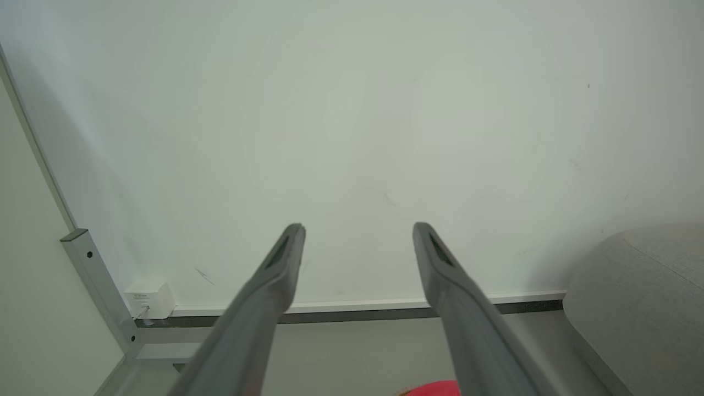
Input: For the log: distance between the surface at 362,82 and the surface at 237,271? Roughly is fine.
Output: Approximately 53 centimetres.
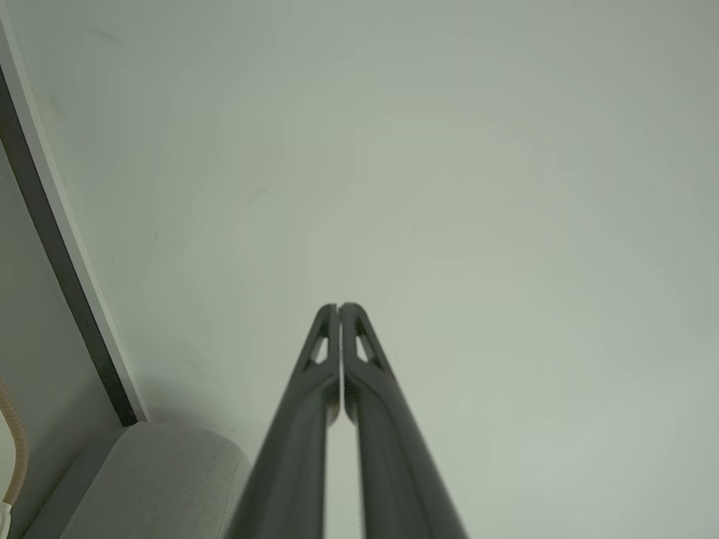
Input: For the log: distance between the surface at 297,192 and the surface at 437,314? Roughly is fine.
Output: Approximately 32 centimetres.
